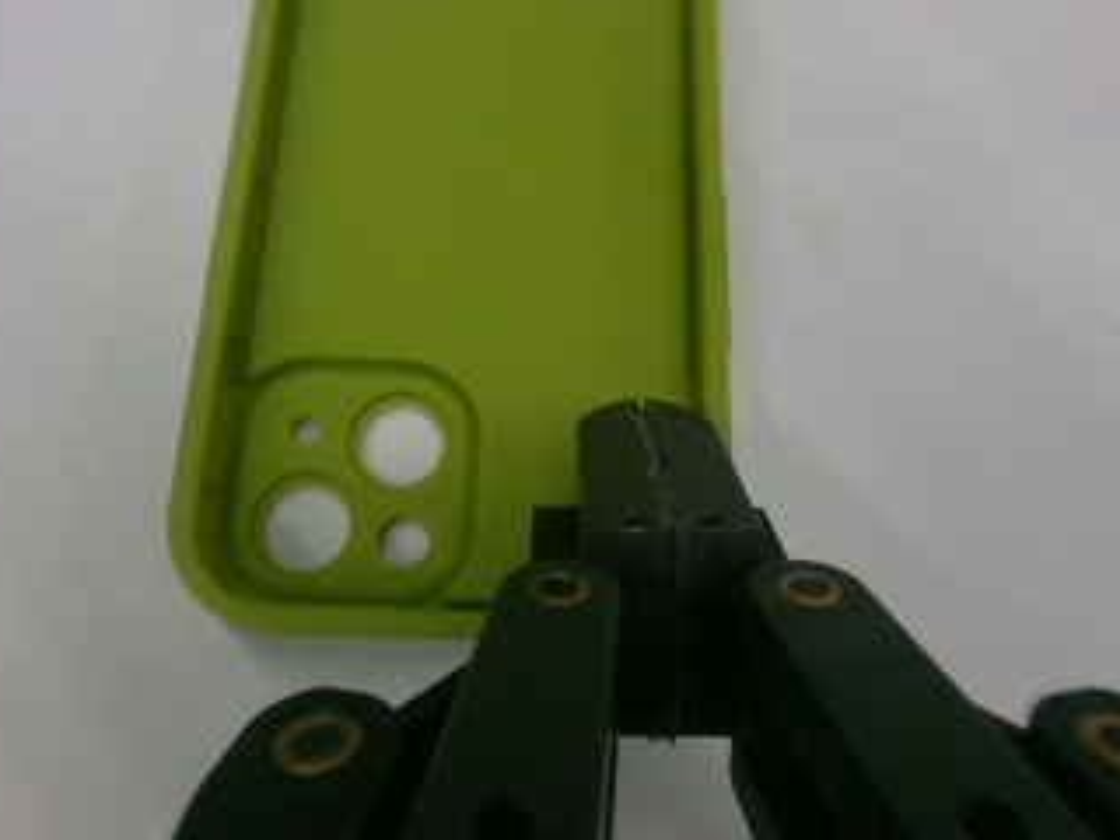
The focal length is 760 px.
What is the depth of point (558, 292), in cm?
11.6
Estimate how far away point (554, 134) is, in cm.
12.4
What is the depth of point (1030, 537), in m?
0.123
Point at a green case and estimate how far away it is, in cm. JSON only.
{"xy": [467, 288], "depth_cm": 11.4}
